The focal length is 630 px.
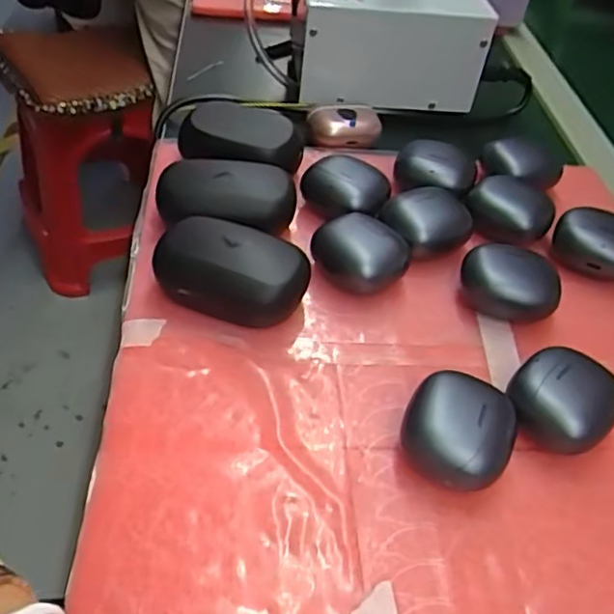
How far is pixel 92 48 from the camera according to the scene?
121.8cm

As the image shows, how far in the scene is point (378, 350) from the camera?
13.98 inches

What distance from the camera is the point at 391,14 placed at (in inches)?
19.12

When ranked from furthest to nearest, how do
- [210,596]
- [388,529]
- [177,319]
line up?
[177,319], [388,529], [210,596]

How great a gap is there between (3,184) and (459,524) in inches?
60.92

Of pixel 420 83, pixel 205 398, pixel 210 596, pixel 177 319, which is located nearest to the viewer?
pixel 210 596

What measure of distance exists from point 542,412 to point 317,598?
0.14m

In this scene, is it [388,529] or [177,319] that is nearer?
[388,529]

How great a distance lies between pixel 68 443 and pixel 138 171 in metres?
0.75

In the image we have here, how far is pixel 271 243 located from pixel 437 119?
26.5cm

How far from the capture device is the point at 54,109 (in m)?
1.06

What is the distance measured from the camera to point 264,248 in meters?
0.36

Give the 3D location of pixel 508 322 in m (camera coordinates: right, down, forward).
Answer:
(0.119, 0.009, 0.376)

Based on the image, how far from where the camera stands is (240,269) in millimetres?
346

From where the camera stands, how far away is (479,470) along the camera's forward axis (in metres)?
0.29

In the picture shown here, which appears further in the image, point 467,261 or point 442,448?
point 467,261

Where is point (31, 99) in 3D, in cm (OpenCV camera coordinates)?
(-45.8, -34.4, 105.5)

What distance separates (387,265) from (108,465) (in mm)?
190

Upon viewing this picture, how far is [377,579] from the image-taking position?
0.27 metres

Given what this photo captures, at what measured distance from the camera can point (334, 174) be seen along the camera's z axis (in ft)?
1.38

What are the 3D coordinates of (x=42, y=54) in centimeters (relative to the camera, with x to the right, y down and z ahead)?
(-49.1, -46.9, 118.1)

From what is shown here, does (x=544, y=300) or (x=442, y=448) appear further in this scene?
(x=544, y=300)

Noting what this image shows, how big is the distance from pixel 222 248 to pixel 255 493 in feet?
0.45
